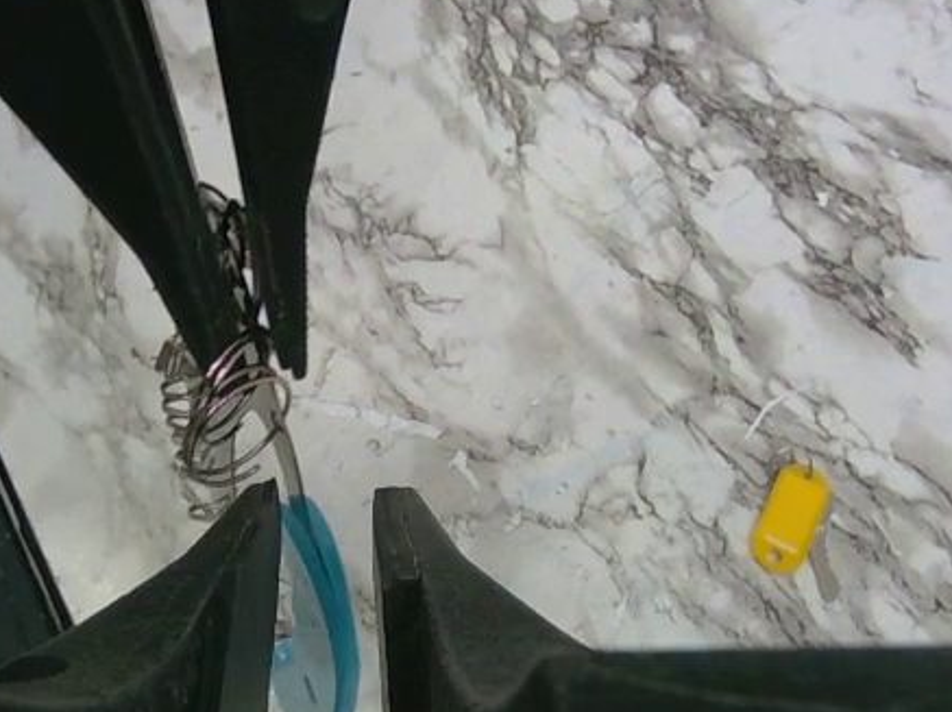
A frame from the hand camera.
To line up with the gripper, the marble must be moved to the left in this image.
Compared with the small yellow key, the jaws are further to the left in the image.
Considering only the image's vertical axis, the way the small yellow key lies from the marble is down.
